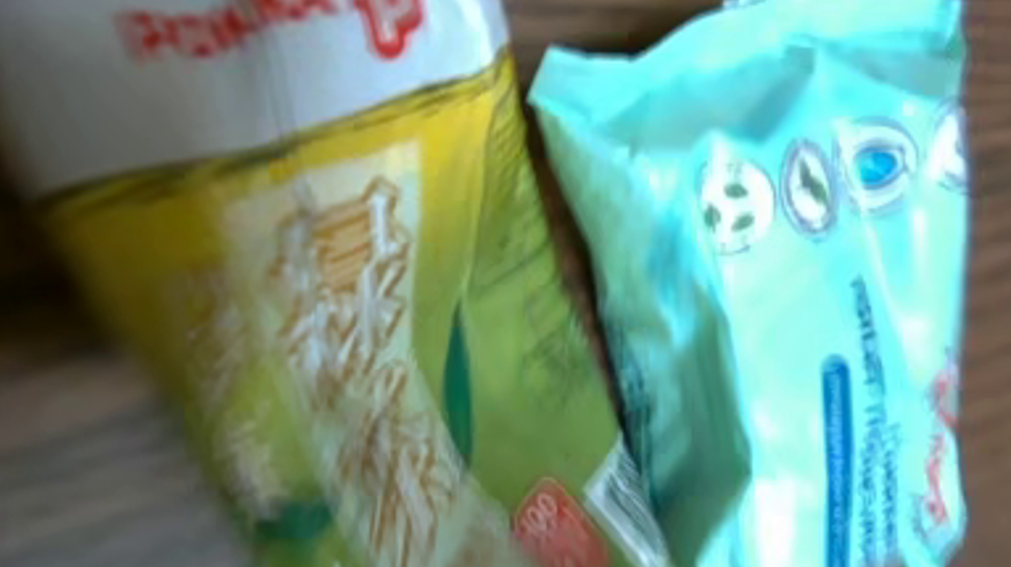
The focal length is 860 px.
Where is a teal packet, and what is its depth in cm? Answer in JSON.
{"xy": [761, 143], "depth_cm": 12.3}
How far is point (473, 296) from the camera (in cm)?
11.5
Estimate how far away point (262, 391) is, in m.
0.088
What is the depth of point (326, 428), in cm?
9.4
